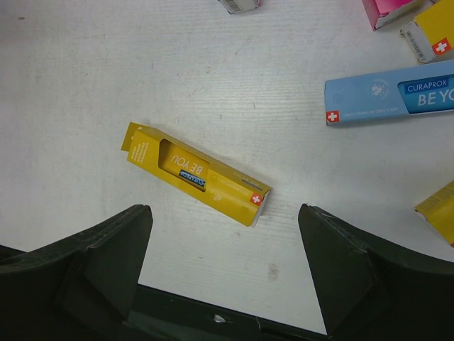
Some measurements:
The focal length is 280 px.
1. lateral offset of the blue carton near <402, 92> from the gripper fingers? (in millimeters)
That's 146 millimeters to the right.
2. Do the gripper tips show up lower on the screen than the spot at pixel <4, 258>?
No.
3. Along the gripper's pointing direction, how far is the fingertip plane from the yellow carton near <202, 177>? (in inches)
4.0 inches.
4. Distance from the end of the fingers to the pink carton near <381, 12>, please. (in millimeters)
Looks like 204 millimeters.
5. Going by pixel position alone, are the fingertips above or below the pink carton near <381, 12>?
In the photo, the fingertips are below the pink carton near <381, 12>.
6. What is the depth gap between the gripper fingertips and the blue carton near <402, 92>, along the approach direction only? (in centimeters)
10.9 centimeters forward.
